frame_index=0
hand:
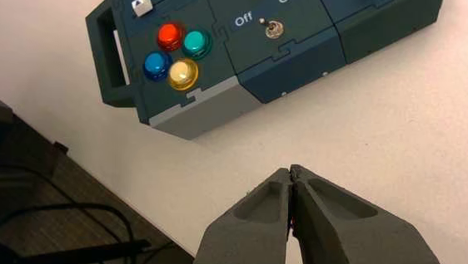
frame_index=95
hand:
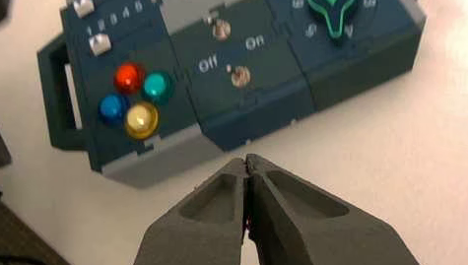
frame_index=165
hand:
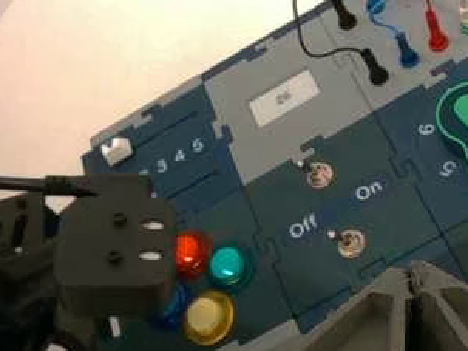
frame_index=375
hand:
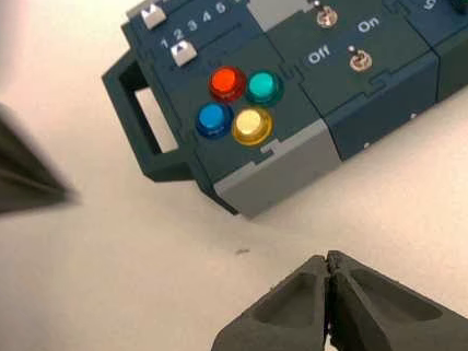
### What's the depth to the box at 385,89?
345 mm

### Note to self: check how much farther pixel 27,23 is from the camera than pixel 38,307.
160 mm

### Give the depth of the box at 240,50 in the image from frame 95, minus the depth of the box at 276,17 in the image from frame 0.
52 mm

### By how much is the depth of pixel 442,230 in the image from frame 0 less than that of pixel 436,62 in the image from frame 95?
101 mm

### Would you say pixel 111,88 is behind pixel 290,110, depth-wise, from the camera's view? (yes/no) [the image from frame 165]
Yes

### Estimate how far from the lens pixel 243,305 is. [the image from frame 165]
417 mm

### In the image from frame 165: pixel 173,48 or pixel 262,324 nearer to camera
Pixel 262,324

